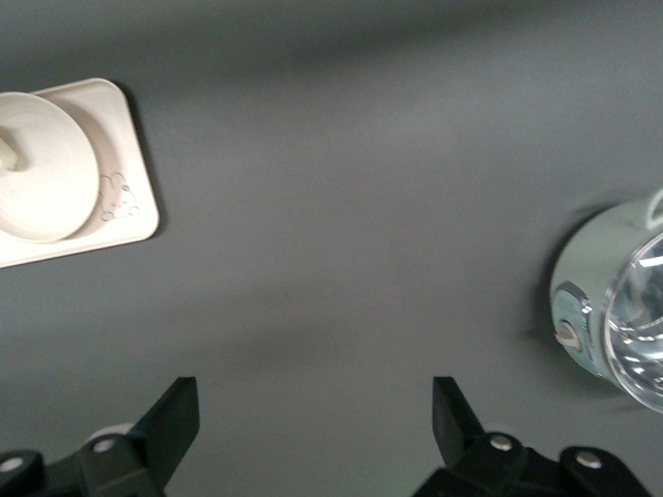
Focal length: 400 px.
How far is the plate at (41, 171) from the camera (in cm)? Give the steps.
Actual size ≈ 19.6 cm
Opposite edges: (50, 101), (50, 241)
Apparent size = 241 − 101 = 140 px
Distance = focal length × actual size ÷ apparent size = 400 × 19.6 ÷ 140 = 56.0 cm
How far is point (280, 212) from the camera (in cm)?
56.3
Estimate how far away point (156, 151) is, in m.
0.552
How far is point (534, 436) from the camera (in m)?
0.621
